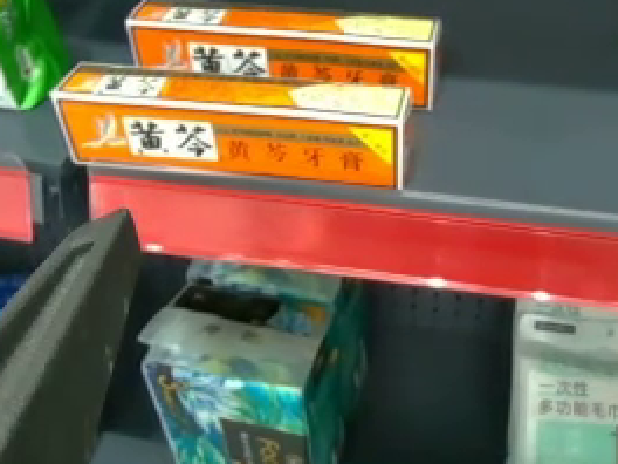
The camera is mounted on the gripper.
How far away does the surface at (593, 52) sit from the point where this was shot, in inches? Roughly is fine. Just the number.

20

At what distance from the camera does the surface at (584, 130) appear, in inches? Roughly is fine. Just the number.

17

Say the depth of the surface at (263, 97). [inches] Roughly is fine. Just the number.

15

